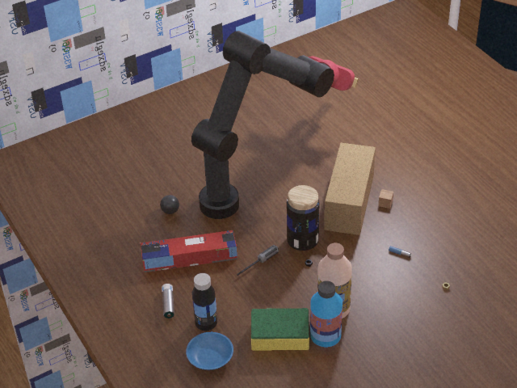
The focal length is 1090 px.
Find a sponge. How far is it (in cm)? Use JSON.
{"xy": [279, 329], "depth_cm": 197.3}
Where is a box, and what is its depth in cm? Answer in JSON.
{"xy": [188, 250], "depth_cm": 212.3}
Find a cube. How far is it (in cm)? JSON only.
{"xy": [385, 199], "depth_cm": 223.4}
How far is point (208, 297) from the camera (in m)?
1.969
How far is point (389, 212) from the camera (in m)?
2.240
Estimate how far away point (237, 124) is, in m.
2.455
